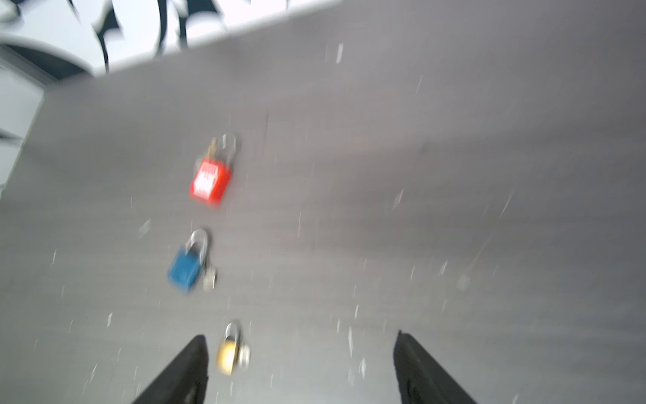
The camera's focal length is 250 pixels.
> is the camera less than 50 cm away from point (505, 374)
yes
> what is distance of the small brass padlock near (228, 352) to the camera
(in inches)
Looks like 9.8 in.
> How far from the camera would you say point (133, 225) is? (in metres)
Somewhere near 0.349 m.
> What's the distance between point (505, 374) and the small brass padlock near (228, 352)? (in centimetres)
The distance is about 23.9 cm.
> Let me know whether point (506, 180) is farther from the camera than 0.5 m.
no
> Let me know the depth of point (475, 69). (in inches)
Somewhere near 11.3 in.
